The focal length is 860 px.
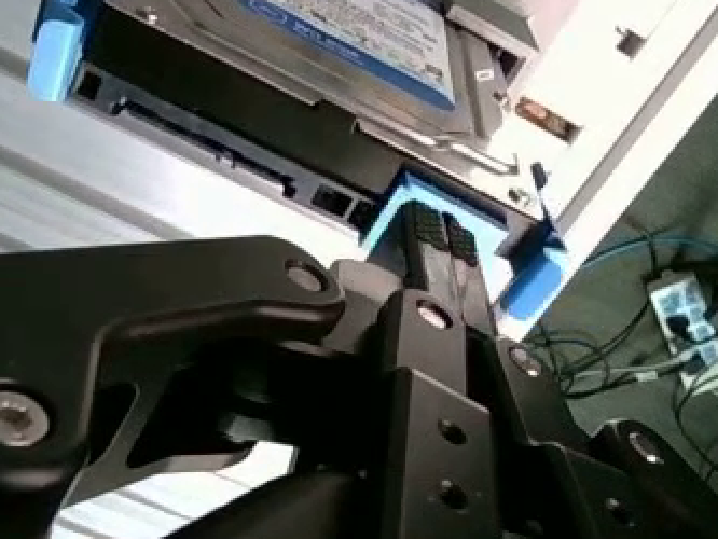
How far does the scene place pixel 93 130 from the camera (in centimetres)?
34.7

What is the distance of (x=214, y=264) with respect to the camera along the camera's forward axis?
108 mm

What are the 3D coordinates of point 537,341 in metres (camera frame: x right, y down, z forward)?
(0.297, 0.121, 1.407)

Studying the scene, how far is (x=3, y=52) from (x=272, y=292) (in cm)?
27.0

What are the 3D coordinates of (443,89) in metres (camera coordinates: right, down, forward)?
(0.021, -0.045, 0.217)

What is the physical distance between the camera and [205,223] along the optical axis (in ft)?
1.21

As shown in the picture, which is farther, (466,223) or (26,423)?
(466,223)

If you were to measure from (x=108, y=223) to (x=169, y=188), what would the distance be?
3.3cm

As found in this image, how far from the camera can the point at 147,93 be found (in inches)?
6.89

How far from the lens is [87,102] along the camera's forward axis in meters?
0.18

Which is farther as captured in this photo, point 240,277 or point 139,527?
point 139,527

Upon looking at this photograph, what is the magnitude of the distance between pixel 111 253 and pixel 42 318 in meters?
0.02

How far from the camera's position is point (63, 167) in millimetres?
355

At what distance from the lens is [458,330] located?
0.12 m

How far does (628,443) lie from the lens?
0.378 feet

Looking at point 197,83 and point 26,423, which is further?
point 197,83

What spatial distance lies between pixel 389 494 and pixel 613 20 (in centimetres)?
27.9

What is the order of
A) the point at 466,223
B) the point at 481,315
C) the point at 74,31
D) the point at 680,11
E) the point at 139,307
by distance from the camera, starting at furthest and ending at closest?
the point at 680,11
the point at 466,223
the point at 74,31
the point at 481,315
the point at 139,307

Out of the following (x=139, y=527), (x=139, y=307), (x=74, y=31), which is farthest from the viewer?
(x=139, y=527)

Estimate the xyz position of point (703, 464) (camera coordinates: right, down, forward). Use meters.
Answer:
(0.624, 0.353, 1.510)

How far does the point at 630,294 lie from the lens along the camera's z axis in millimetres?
1355

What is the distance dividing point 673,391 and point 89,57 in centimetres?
141.3

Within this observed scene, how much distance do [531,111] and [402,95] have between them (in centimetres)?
15.9
